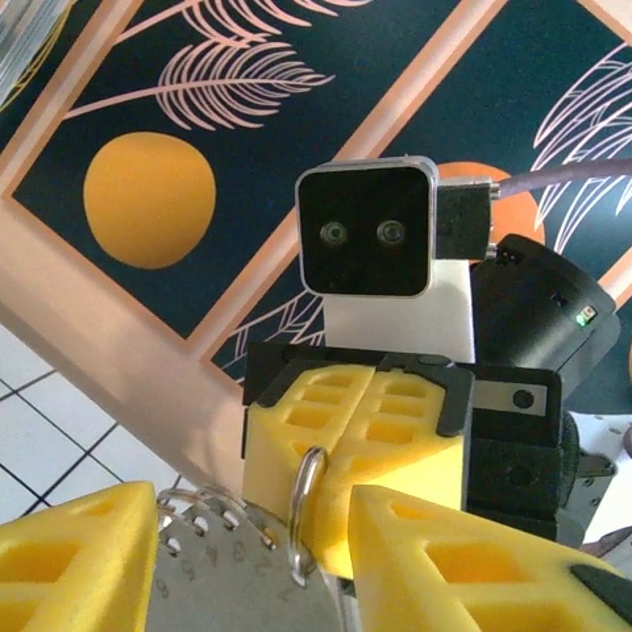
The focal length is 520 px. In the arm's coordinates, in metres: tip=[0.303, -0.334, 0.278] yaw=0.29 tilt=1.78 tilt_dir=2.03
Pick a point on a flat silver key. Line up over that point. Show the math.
Flat silver key: pixel (221, 579)
Where the gripper would land: (206, 562)
Error right in the picture: about 0.004 m
Error up in the picture: about 0.001 m
Picture right, in the arm's axes = (cos(yaw), sin(yaw)) = (cos(0.29), sin(0.29)) = (0.958, 0.286)
Picture up, in the arm's axes = (-sin(yaw), cos(yaw)) = (-0.286, 0.958)
Move = error right * picture right + error up * picture up = 0.004 * (0.958, 0.286) + 0.001 * (-0.286, 0.958) = (0.004, 0.002) m
Goal = tip + move = (0.303, -0.334) + (0.004, 0.002) = (0.307, -0.332) m
Length of the move = sqrt(0.004^2 + 0.002^2) = 0.004 m
Lined up before moving (within 0.02 m)? 0.004 < 0.02, so yes
